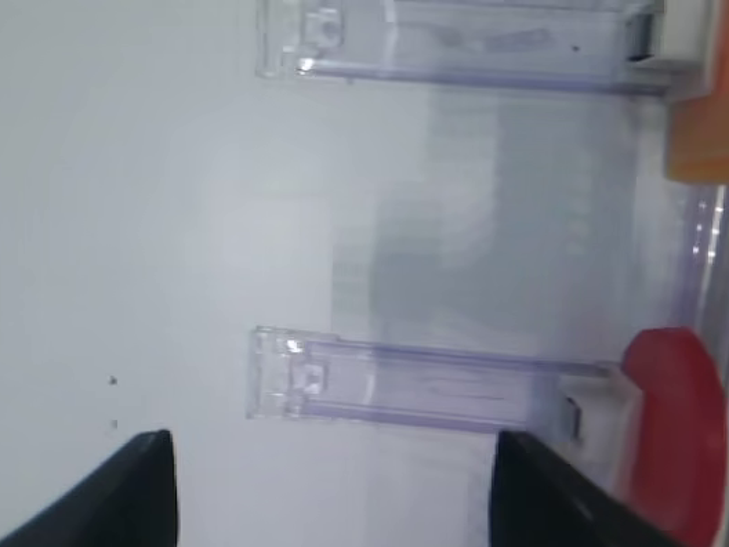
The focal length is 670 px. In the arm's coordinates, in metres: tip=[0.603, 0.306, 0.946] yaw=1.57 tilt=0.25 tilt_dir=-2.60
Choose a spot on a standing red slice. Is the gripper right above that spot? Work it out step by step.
Standing red slice: at (681, 430)
Spot straight below the gripper: (377, 304)
Gap right in the picture ≈ 0.093 m
Gap up in the picture ≈ -0.024 m
Picture right, in the arm's axes = (cos(yaw), sin(yaw)) = (cos(1.57), sin(1.57)) = (0.001, 1.000)
Picture up, in the arm's axes = (-sin(yaw), cos(yaw)) = (-1.000, 0.001)
Move = gap right × picture right + gap up × picture up = 0.093 × (0.001, 1.000) + (-0.024) × (-1.000, 0.001) = (0.024, 0.093) m
Goal = tip + move = (0.603, 0.306) + (0.024, 0.093) = (0.627, 0.399) m
Length of the move = √(0.024² + 0.093²) = 0.096 m
Lined up (within 0.02 m)? 0.096 ≥ 0.02, so no
